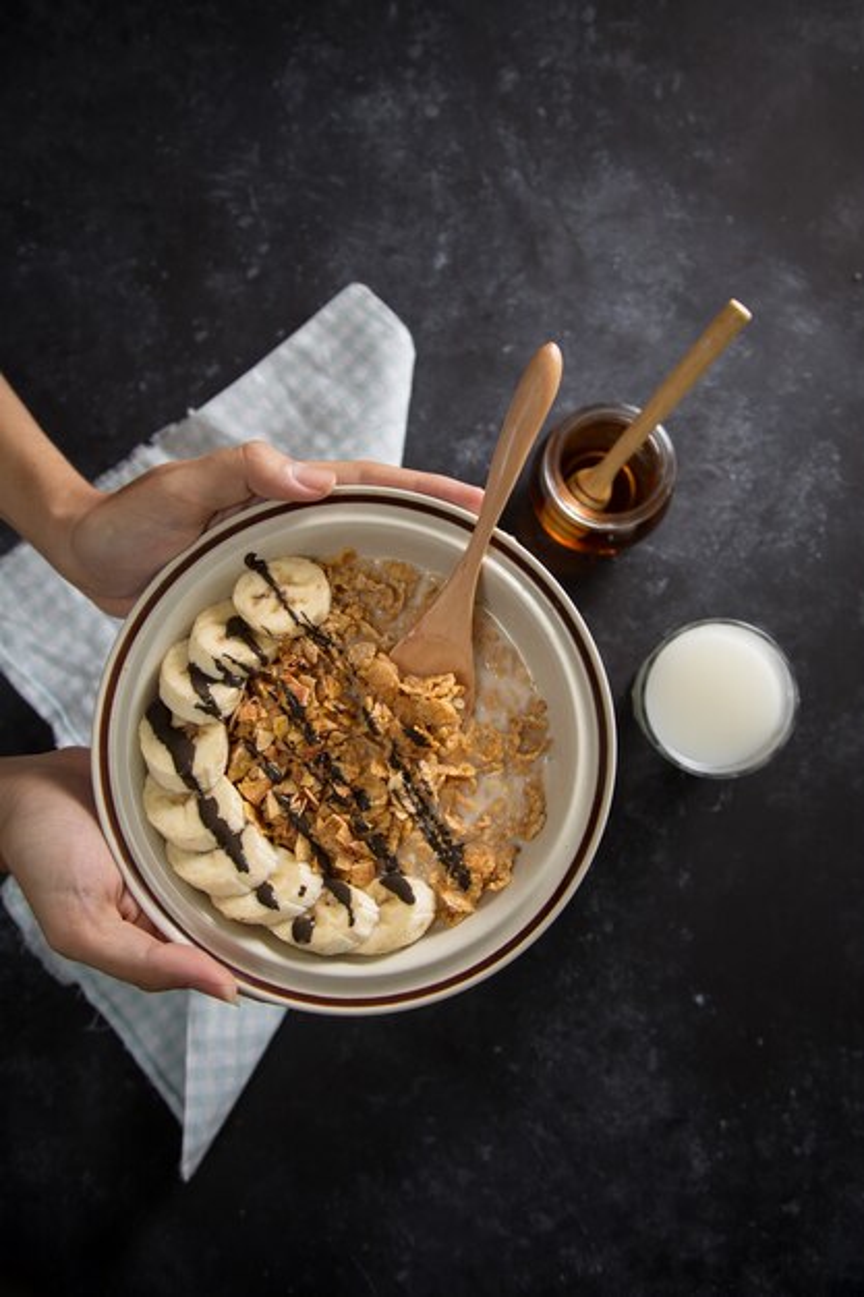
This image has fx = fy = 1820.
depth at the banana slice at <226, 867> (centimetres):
72
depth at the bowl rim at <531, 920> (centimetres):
72
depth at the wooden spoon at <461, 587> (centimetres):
73
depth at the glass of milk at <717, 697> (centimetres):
83
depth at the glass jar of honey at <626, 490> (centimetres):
85
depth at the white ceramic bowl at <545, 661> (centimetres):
75
